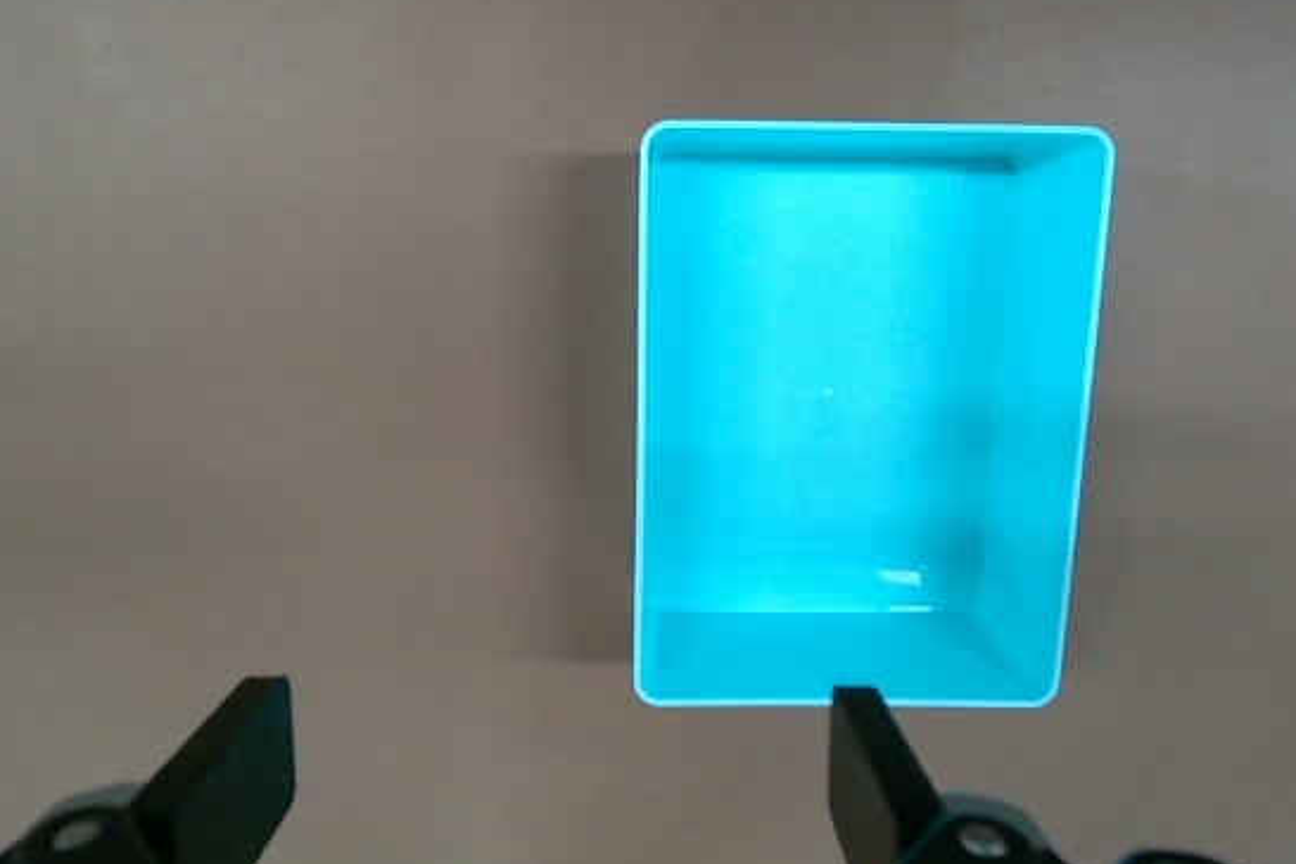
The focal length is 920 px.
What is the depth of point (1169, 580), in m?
0.609
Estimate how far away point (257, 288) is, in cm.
57.5
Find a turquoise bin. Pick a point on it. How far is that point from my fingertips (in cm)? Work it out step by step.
Where the fingertips would meet: pixel (569, 703), depth ≈ 16.4 cm
Turquoise bin: pixel (869, 295), depth ≈ 57.4 cm
Forward = object depth − fingertip depth = 57.4 − 16.4 = 41.0 cm
Right of the fingertips ≈ 16.1 cm
Down from the fingertips ≈ -10.6 cm
Straight-line distance = √(forward² + right² + down²) = √(41.0² + 16.1² + (-10.6)²) = 45.3 cm
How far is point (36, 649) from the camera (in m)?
0.619
